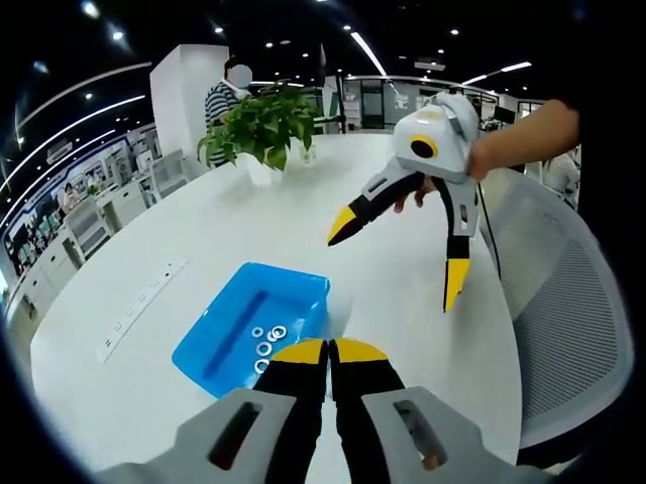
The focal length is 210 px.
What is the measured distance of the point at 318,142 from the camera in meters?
1.329

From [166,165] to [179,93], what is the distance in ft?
3.944

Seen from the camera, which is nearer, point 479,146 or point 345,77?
point 479,146

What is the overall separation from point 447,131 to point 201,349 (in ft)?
1.084

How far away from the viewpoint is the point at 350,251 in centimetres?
36.1

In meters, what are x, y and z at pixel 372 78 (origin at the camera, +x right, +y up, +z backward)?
(1.257, 4.555, -4.511)

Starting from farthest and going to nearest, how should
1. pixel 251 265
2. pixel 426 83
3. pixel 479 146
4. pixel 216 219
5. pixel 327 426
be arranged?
1. pixel 426 83
2. pixel 216 219
3. pixel 251 265
4. pixel 479 146
5. pixel 327 426

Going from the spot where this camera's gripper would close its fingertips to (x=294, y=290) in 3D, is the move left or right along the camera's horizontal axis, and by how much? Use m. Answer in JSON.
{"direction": "left", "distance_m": 0.046}

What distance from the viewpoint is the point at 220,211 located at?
0.552 metres

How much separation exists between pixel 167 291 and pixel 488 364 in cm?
49.9

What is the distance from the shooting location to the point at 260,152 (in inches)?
21.19

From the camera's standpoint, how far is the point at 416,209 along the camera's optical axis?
0.466m

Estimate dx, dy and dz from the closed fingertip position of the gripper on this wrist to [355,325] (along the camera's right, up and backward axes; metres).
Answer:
(0.031, -0.041, -0.128)

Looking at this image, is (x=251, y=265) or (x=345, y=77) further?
(x=345, y=77)

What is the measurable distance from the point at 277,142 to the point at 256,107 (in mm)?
145

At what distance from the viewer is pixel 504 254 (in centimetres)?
30.9

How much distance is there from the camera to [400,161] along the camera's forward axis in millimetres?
210

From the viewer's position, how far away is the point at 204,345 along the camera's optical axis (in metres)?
0.195

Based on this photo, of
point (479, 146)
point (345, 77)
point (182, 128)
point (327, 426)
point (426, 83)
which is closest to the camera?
point (327, 426)

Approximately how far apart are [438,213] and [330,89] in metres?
1.823

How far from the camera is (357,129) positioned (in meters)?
5.603

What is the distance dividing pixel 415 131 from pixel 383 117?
20.604 ft

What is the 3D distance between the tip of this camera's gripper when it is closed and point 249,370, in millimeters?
147

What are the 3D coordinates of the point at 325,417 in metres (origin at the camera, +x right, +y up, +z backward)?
(-0.002, -0.168, -0.153)

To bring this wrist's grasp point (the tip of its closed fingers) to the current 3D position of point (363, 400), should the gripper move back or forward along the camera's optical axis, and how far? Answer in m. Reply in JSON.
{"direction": "back", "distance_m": 0.064}

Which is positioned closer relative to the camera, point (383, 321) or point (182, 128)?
point (383, 321)

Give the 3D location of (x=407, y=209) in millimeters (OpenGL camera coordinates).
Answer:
(186, 78, -470)
